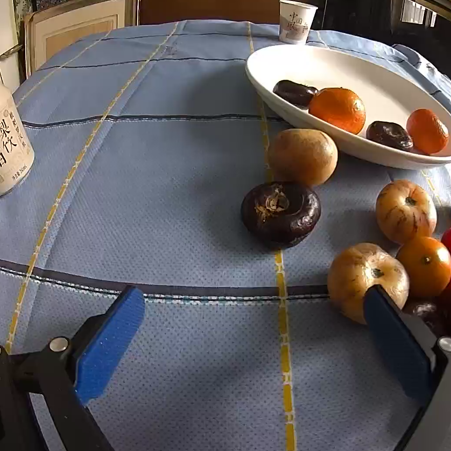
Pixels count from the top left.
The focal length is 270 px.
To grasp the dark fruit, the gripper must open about 4.2 cm.
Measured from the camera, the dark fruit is 15.1 cm away.
